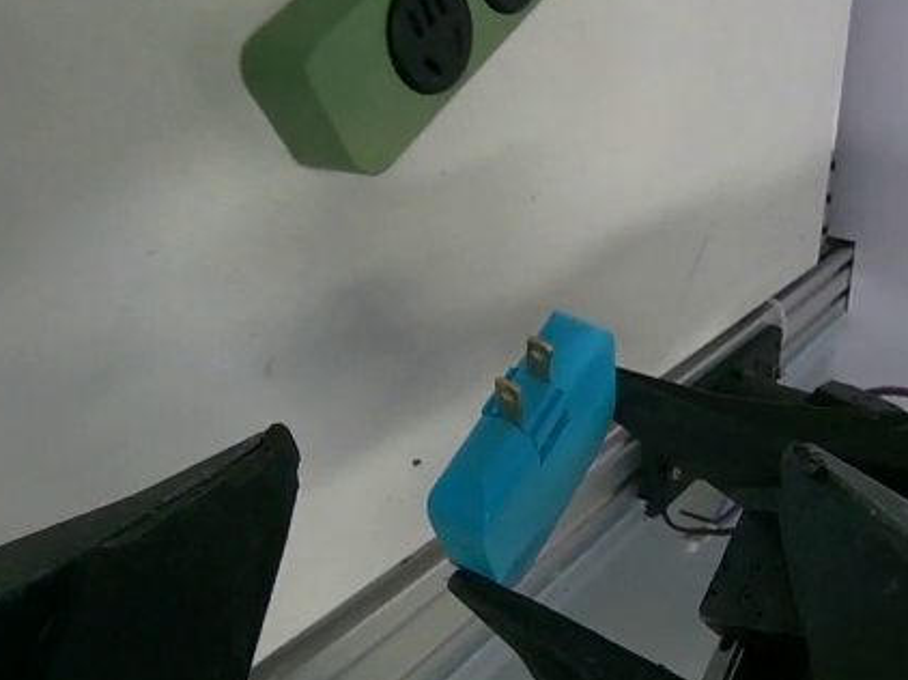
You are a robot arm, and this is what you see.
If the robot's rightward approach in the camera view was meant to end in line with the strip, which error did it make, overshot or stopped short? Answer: overshot
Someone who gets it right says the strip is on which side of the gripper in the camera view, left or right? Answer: left
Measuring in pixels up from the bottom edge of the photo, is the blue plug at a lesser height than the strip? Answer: yes
